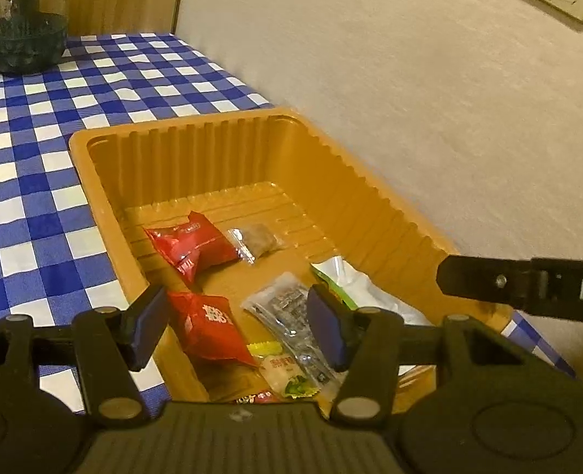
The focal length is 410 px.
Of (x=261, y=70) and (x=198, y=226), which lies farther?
(x=261, y=70)

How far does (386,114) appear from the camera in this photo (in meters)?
0.402

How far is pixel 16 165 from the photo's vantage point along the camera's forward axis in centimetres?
30.6

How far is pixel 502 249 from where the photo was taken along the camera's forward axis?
34.8 centimetres

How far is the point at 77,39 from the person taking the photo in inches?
20.83

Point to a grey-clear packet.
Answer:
(282, 306)

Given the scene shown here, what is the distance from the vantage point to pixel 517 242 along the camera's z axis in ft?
1.096

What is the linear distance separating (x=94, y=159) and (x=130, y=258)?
11.3 cm

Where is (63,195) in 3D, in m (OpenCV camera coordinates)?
(-0.188, -0.031, 0.300)

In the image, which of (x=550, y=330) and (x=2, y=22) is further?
(x=2, y=22)

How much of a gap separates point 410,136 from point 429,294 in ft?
0.577

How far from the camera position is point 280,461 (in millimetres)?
53

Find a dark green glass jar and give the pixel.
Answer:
[24,10]

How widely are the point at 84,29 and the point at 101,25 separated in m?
0.030

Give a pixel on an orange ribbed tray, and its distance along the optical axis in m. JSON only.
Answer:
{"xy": [195, 144], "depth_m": 0.321}

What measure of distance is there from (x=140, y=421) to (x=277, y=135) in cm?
33.3

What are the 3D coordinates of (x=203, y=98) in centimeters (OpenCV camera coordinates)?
(-10.9, -17.4, 48.2)

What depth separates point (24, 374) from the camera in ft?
0.211

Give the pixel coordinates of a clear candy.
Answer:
[256, 238]

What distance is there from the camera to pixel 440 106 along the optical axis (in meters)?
0.355

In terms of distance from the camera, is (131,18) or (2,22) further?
(131,18)
